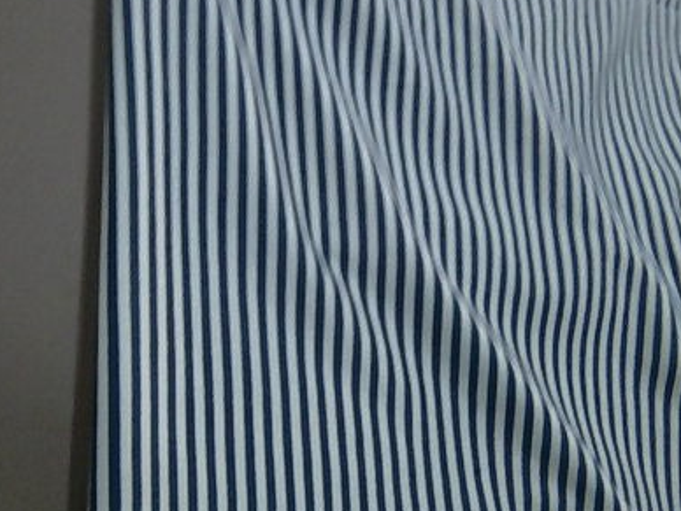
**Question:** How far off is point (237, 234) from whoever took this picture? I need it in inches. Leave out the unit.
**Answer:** 11.0

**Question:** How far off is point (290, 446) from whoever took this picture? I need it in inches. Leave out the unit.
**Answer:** 10.7

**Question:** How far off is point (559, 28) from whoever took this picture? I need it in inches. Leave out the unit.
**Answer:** 15.9

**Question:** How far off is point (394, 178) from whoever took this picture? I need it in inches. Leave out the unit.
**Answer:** 12.7

